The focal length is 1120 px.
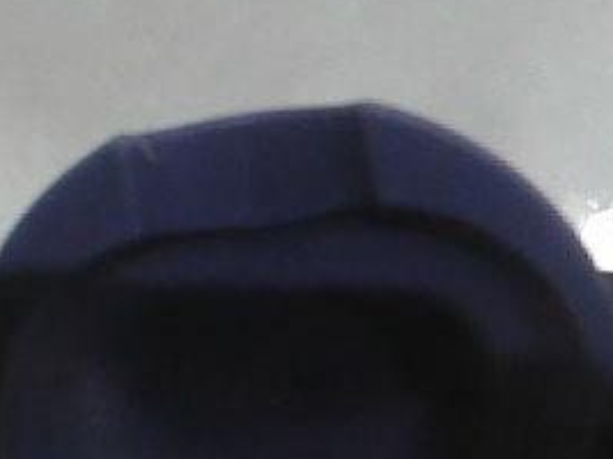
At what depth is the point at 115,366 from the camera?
0.293ft

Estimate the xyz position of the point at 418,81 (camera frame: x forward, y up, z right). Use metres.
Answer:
(0.159, 0.021, 0.016)

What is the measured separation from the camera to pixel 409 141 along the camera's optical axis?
0.086m

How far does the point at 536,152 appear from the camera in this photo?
0.163m

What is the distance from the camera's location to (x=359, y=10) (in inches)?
6.12

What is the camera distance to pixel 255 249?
8.6cm

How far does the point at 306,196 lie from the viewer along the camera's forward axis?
0.085 m

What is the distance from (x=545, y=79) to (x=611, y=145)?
1.4 cm

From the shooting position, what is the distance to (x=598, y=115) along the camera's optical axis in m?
0.161

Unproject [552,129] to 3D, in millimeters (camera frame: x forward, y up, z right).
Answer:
(162, 14, 35)

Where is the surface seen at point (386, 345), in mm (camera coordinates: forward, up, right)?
(90, -9, 6)

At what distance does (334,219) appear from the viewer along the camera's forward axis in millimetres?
85

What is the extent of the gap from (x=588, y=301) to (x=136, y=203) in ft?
0.117

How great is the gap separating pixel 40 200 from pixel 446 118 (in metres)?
0.085

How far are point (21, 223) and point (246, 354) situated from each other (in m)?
0.020

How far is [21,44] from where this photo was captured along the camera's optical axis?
15.7cm

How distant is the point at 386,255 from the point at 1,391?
1.24 inches
